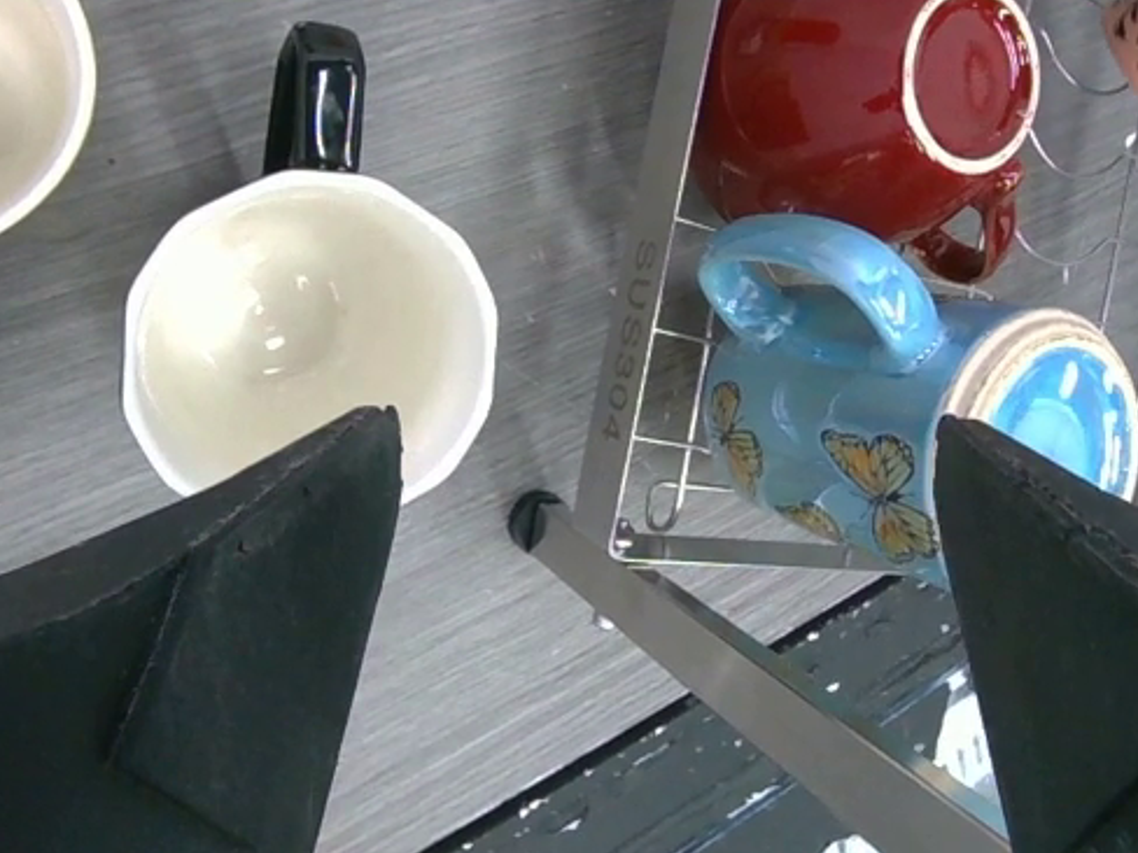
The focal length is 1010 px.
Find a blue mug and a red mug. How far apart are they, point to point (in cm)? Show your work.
Blue mug: pixel (850, 360), depth: about 29.3 cm
Red mug: pixel (868, 96), depth: about 28.5 cm
Offset in the image plane: about 7.5 cm
Depth offset = 29.3 - 28.5 = 0.8 cm
Total distance = sqrt(offset in the image plane^2 + depth offset^2) = sqrt(7.5^2 + 0.8^2) = 7.5 cm
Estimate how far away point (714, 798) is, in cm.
43.2
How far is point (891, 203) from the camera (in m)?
0.307
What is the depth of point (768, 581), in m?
0.438
